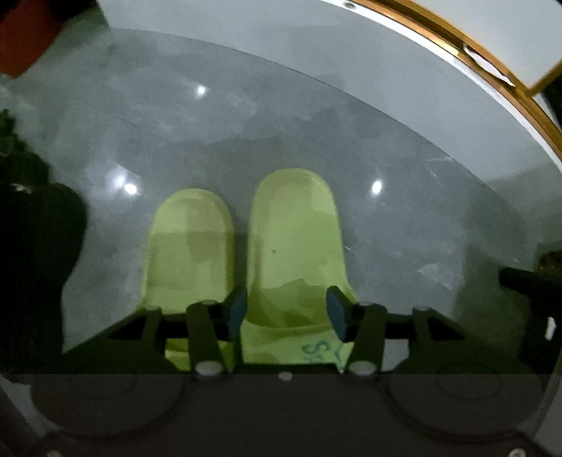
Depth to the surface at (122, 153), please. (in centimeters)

26.0 cm

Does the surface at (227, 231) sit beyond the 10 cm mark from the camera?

yep

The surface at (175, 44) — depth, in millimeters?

283 mm

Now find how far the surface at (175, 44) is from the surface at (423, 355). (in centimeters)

44.3 cm

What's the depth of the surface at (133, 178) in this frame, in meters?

0.255 m

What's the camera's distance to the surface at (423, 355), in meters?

0.062 m

